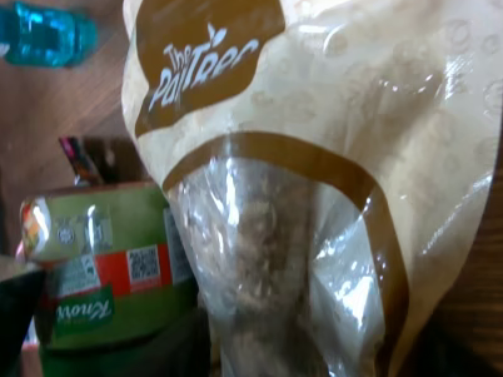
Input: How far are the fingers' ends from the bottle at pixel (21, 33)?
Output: 263 mm.
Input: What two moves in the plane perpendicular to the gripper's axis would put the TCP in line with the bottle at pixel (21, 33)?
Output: Left by 177 mm and up by 50 mm.
